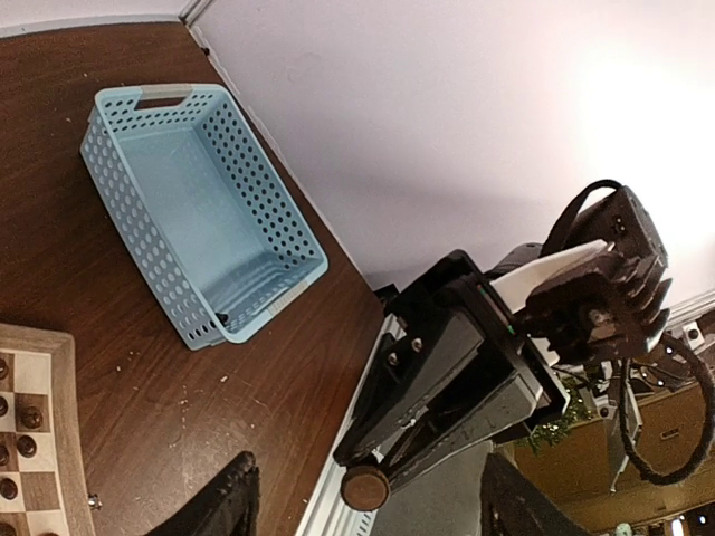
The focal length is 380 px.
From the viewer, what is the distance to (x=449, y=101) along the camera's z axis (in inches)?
22.36

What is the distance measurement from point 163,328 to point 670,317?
0.90 m

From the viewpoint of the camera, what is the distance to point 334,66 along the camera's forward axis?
585 mm

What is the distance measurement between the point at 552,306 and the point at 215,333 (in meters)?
0.30

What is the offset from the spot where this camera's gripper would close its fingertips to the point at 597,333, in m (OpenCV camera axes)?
(0.078, -0.034, 0.019)

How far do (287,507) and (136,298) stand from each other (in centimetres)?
29.2

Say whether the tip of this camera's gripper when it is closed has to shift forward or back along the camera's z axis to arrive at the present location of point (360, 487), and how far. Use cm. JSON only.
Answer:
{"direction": "forward", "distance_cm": 2.4}

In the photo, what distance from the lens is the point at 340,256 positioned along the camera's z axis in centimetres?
68.1

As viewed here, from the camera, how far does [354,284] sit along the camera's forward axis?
685 millimetres

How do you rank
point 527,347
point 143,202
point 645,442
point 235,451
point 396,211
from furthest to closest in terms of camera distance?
point 645,442
point 396,211
point 235,451
point 143,202
point 527,347

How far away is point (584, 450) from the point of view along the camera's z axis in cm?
220.3

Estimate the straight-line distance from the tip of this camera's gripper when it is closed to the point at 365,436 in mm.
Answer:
42

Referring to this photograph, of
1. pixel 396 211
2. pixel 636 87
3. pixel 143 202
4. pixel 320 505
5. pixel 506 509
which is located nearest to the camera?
pixel 506 509

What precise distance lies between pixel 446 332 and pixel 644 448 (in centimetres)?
299.8

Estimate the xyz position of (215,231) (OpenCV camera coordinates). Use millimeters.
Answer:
(-197, -61, 457)

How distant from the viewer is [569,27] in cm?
44.4

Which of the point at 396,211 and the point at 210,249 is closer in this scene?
the point at 210,249

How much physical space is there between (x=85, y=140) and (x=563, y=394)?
0.47 m

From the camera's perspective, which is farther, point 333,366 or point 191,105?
point 333,366

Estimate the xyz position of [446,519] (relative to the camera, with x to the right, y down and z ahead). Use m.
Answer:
(0.153, 0.468, 0.620)

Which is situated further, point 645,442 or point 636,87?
point 645,442

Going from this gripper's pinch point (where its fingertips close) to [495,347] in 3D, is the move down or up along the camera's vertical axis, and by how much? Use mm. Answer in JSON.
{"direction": "up", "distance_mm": 23}

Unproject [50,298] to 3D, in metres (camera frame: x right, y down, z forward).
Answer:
(-0.290, 0.018, 0.260)

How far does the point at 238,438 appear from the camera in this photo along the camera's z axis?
376 millimetres

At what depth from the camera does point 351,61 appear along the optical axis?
22.63 inches

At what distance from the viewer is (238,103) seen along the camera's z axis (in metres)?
0.61

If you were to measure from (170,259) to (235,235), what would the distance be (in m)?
0.17
